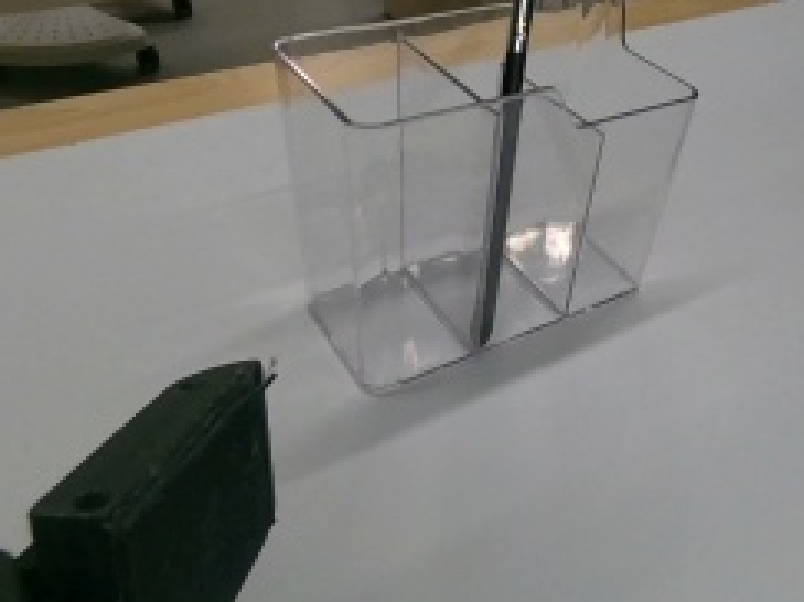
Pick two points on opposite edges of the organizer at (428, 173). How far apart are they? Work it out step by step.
Physical span ≈ 11.2 cm
Opposite edges: (474, 12), (522, 332)
Span in pixels = sqrt((522 - 474)^2 + (332 - 12)^2) = 324 px
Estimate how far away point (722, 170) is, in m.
0.375
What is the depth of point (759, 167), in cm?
37.9
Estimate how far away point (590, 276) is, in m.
0.271
